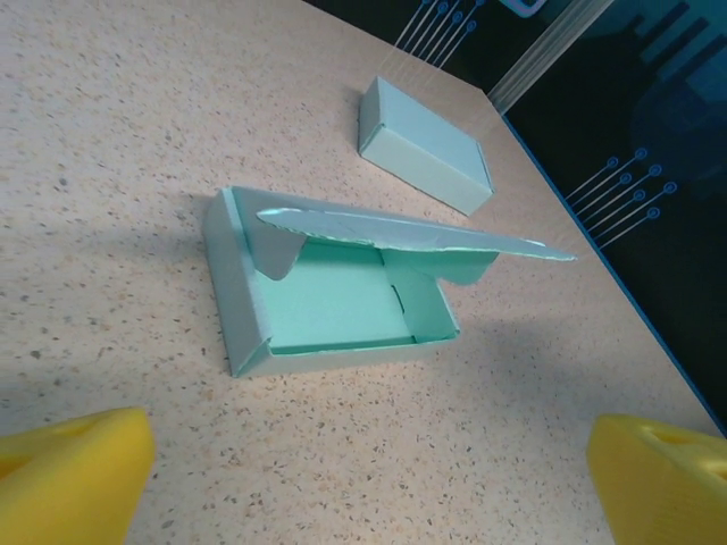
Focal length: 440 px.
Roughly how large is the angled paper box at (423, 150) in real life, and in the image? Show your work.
True size ≈ 17.3 cm
Edges: (359, 109), (491, 193)
Apparent size = √((491 - 359)² + (193 - 109)²) = 156 px
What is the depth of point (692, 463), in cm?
6.8
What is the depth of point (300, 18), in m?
0.568
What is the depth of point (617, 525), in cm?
8.4
